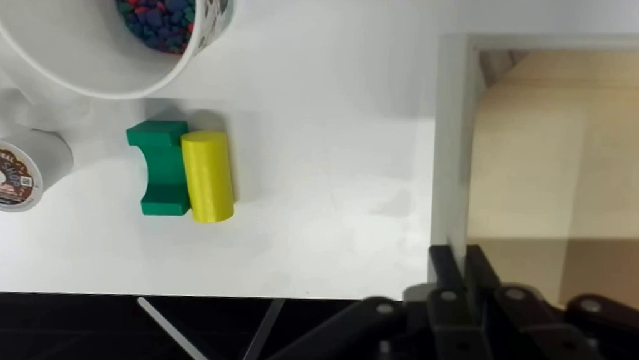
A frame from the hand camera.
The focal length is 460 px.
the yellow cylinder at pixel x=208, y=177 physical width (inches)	1
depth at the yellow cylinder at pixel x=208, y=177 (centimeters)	31
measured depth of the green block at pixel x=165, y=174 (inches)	13
